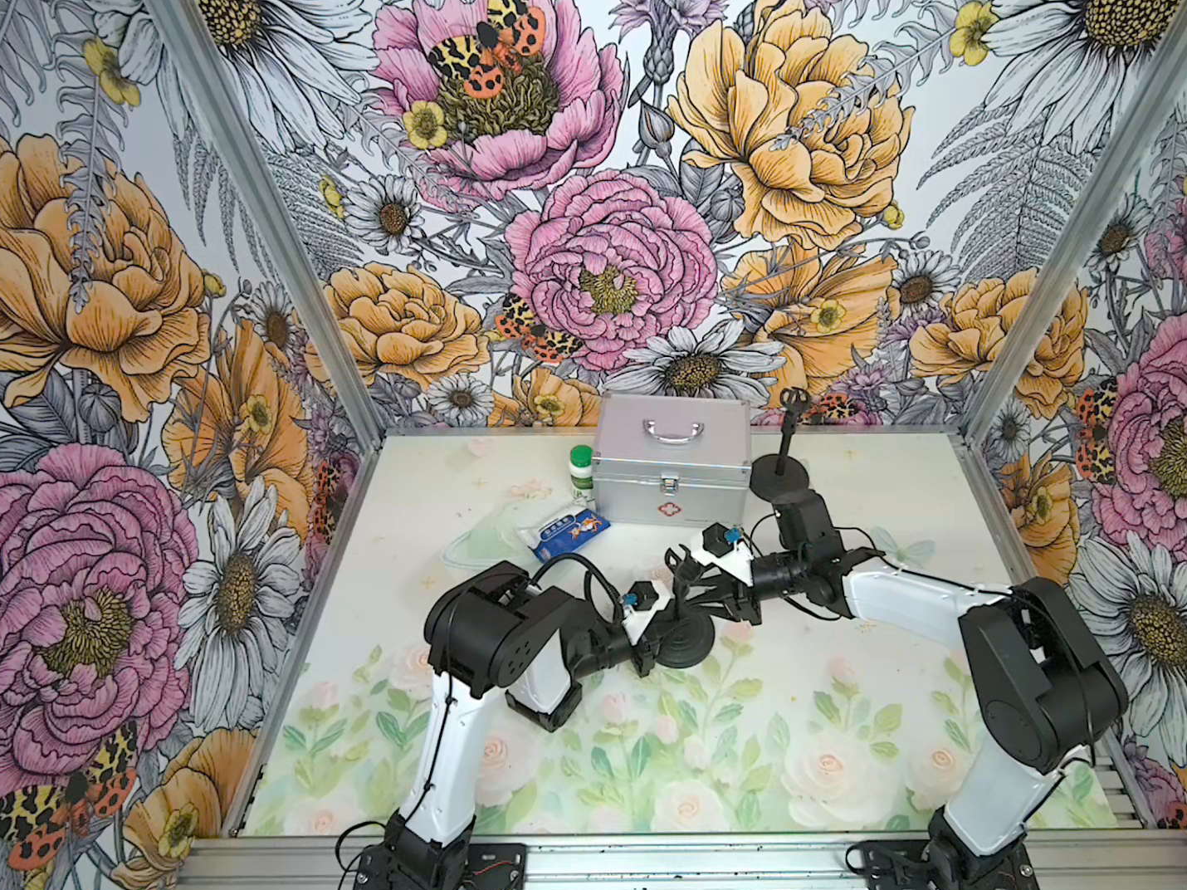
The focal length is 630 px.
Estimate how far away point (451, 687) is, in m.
0.59
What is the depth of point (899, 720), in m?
0.88
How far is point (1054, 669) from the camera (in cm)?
51.1
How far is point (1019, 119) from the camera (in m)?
0.85
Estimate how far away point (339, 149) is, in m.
0.87
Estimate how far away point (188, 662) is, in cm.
77.7
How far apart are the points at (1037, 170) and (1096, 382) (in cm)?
31.9
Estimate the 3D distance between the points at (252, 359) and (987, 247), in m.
1.12
